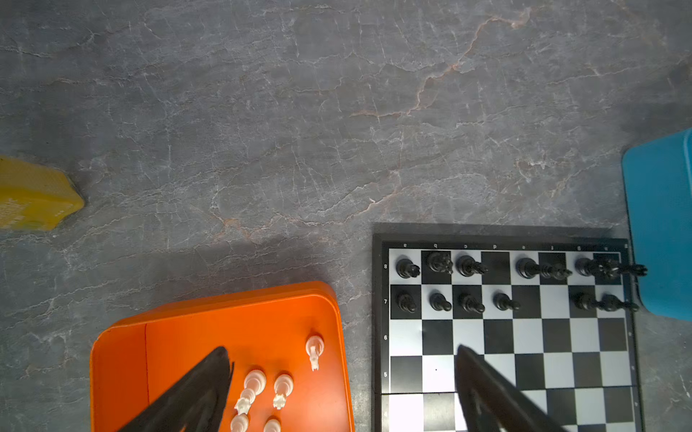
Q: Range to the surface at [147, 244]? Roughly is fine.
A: 9 in.
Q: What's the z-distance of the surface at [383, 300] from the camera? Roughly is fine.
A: 9 in.
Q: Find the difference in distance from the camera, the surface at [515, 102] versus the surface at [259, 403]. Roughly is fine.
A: 2 in.
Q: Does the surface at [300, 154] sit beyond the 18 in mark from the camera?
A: No.
